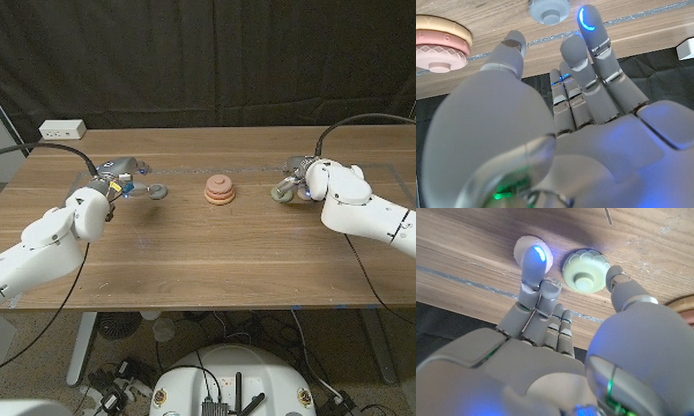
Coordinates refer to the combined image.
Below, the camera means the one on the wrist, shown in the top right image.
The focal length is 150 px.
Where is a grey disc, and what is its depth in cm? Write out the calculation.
Location: (548, 6)
Opposite edges: (528, 6), (570, 6)
Apparent size = 570 - 528 = 42 px
True size ~ 5.7 cm
Depth = focal length * true size / apparent size = 150 * 5.7 / 42 = 20.4 cm
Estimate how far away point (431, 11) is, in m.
0.200
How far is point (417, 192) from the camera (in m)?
0.776
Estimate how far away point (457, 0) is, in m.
0.190
